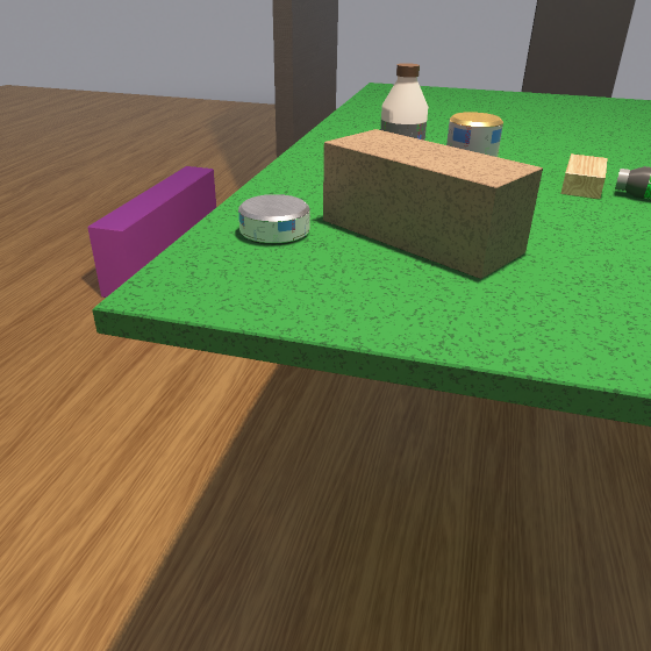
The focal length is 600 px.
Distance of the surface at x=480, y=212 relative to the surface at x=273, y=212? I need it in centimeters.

24

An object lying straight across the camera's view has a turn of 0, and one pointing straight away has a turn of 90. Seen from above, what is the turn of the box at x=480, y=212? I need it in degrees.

44

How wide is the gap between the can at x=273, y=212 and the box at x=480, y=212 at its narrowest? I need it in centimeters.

3

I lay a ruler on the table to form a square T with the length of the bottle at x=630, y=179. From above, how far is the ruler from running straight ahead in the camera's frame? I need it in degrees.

27

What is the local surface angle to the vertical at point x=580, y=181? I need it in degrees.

0

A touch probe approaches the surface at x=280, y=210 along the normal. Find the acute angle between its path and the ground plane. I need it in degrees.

89

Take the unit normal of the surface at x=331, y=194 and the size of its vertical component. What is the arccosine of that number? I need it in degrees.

90

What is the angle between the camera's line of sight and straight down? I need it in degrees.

59

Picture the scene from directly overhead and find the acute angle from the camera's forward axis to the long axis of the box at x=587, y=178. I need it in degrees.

23

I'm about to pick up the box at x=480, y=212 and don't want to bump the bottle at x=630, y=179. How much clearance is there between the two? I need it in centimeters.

28

